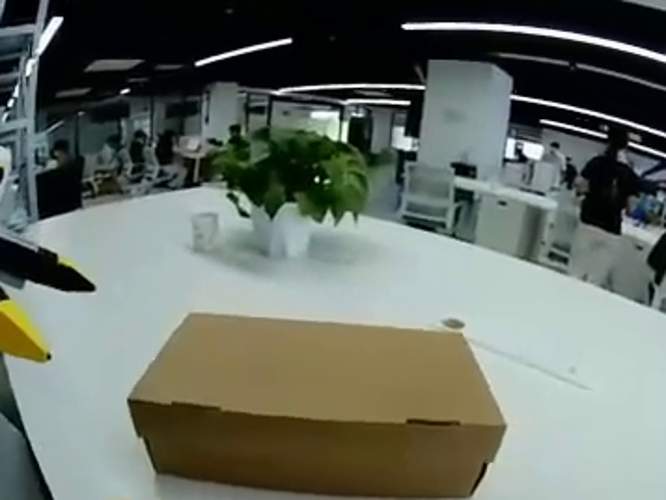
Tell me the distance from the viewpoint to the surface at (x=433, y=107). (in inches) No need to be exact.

214 inches.

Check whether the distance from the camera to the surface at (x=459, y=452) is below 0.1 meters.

Nope.

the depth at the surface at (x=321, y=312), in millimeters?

636 millimeters.

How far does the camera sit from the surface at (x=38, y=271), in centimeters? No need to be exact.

27 centimeters.

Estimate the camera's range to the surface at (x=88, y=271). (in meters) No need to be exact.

0.78 meters.

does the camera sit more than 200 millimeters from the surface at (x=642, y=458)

Yep.

